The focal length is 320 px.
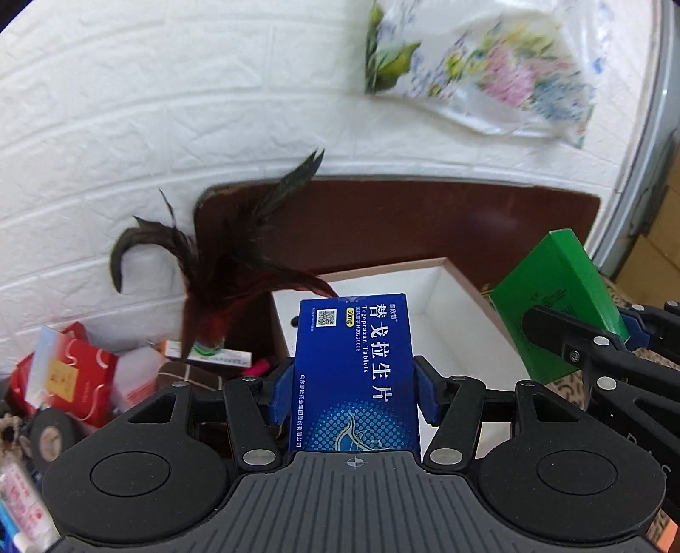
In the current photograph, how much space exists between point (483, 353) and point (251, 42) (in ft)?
1.500

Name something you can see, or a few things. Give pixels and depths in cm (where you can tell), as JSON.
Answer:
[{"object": "blue box", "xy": [355, 374], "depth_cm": 11.7}, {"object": "green box", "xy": [557, 297]}]

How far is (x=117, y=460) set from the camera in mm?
48

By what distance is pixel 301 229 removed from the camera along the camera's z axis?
1.115 feet

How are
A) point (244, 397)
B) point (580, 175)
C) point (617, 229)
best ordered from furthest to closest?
point (617, 229) > point (580, 175) > point (244, 397)

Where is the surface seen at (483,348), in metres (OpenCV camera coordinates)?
(0.181, 0.082, 0.404)

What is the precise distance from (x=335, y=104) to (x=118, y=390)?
14.59 inches

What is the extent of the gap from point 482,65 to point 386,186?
19.1 cm

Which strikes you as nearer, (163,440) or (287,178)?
(163,440)

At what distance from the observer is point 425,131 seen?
1.135 ft

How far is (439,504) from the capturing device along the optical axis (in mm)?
46

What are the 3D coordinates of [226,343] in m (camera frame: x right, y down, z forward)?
(-0.154, 0.068, 0.364)

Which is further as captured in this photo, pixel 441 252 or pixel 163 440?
pixel 441 252

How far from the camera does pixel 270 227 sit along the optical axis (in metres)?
0.322

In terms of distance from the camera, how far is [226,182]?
286 millimetres

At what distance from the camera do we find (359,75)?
0.890ft

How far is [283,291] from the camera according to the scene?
1.219 feet

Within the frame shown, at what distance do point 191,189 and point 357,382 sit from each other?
10.30 inches
